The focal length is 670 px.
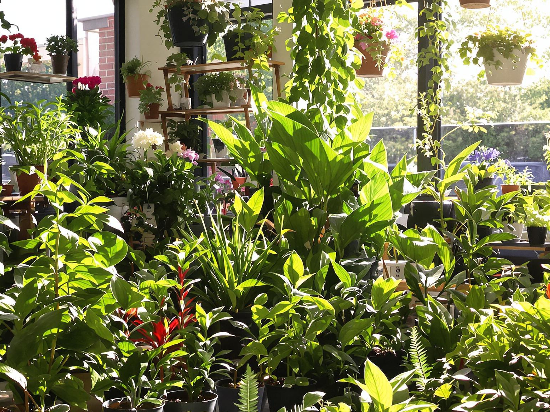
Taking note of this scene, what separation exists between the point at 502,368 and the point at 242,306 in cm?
79

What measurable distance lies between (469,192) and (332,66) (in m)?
0.71

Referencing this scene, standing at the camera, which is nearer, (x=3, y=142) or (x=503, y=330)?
(x=503, y=330)

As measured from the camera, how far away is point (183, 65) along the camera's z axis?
5.48 m

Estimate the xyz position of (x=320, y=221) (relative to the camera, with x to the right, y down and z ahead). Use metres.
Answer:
(0.13, 0.04, 1.83)

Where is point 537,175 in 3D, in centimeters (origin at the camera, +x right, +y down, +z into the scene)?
(177, -21, 437)

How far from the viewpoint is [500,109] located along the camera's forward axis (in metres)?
4.61

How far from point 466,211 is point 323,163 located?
40 cm

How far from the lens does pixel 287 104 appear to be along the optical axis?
6.91 feet

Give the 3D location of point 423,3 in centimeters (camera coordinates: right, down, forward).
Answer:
(103, -141, 458)

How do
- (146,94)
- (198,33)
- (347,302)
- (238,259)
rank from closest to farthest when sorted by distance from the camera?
(347,302) → (238,259) → (198,33) → (146,94)

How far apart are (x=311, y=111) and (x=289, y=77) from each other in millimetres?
360

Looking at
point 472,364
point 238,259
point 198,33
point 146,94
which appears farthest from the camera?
point 146,94

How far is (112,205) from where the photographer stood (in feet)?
13.2

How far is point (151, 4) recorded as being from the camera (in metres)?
6.60

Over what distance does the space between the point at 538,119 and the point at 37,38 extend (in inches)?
171

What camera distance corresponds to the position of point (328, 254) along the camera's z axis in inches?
63.9

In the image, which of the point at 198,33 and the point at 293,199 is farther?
the point at 198,33

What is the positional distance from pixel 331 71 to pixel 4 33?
4632 mm

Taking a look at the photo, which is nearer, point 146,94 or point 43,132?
point 43,132

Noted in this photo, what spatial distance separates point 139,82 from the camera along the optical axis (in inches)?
232

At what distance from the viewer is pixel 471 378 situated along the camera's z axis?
3.95 ft

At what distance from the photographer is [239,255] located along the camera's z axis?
1742 millimetres
